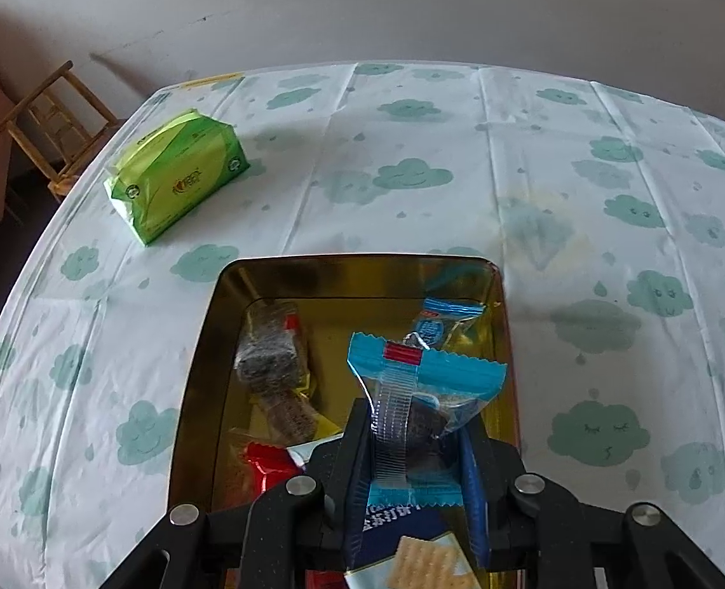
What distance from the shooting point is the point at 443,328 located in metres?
0.227

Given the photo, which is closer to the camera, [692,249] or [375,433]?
[375,433]

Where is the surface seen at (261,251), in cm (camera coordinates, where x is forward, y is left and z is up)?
(31.0, 8.3, 3.5)

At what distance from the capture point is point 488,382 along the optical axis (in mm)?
97

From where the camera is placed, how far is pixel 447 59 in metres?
1.010

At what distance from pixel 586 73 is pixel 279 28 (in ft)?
3.136

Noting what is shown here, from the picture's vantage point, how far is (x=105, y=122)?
48.06 inches

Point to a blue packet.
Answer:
(418,387)

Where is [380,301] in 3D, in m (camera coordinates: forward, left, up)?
(0.269, -0.012, -0.005)

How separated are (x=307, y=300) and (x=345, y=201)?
0.102 meters

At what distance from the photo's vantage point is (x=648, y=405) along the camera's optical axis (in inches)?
7.88

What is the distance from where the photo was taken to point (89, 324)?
0.298 meters

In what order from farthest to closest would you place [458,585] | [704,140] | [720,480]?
[704,140], [720,480], [458,585]

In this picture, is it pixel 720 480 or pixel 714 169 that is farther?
pixel 714 169

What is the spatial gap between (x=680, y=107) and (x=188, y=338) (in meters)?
0.697

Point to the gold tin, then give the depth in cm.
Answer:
(196, 387), 20.5 cm

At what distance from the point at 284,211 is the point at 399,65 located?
304mm

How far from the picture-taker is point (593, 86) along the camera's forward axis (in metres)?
0.423

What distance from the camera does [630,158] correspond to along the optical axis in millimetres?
331
